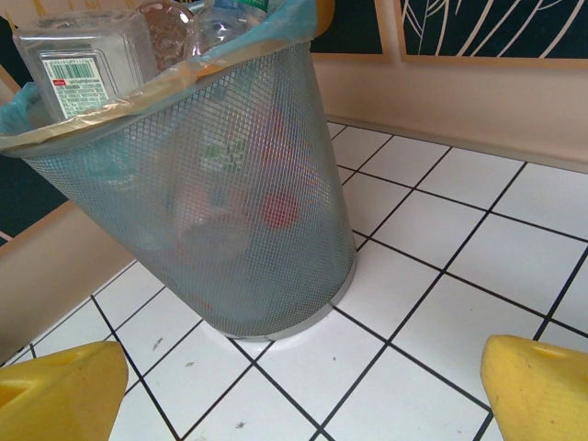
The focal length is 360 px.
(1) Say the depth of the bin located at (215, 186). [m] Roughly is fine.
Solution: 0.25 m
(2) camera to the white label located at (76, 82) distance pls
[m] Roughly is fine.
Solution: 0.20 m
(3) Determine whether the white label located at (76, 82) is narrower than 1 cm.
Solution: No
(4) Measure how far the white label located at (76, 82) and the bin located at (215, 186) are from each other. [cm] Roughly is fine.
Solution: 10 cm
